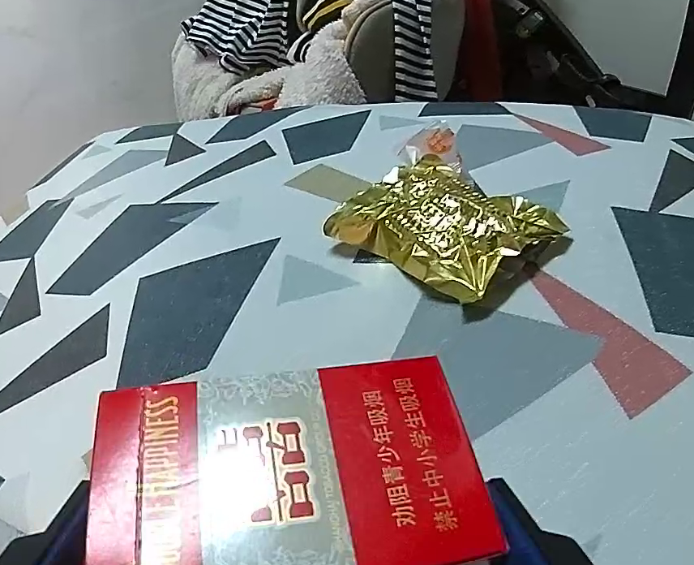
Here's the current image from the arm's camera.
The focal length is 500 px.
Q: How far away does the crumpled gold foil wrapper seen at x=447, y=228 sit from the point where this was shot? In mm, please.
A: about 301 millimeters
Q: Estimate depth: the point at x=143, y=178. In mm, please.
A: about 555 millimeters
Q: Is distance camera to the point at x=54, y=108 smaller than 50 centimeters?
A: no
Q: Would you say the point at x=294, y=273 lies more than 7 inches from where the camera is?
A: yes
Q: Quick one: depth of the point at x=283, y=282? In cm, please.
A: about 32.9 centimeters
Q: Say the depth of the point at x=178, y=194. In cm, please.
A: about 48.8 centimeters
